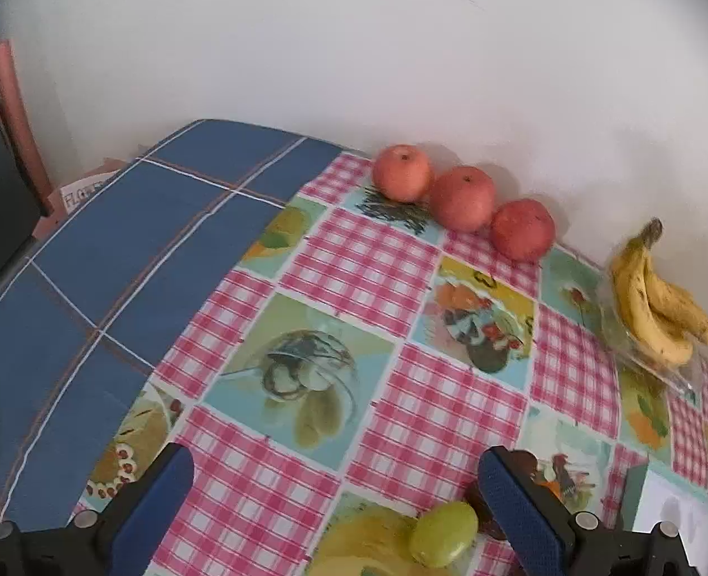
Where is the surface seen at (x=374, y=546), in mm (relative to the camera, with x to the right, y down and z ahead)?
(17, 172, 183)

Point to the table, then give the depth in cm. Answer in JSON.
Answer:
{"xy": [115, 264], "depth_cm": 29.9}

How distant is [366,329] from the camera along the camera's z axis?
11.23 inches

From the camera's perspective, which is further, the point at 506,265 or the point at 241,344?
the point at 506,265

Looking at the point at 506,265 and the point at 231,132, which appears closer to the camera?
the point at 506,265

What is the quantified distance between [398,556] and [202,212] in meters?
0.381

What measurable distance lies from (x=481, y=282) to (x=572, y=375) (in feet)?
0.438

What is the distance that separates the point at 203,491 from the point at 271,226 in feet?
0.843

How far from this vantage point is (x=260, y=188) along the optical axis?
39.0 centimetres

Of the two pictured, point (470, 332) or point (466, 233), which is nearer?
point (470, 332)

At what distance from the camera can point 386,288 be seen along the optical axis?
0.312m

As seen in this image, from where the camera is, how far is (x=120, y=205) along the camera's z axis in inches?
14.02

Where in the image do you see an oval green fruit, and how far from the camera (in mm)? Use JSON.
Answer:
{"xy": [443, 525], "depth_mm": 170}

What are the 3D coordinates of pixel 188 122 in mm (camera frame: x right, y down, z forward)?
(-295, -321, 532)

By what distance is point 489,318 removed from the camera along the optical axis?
1.014 feet

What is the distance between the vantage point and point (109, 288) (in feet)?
0.918

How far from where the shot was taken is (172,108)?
0.520 meters

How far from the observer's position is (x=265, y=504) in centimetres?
19.1

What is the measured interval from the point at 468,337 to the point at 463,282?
63 millimetres
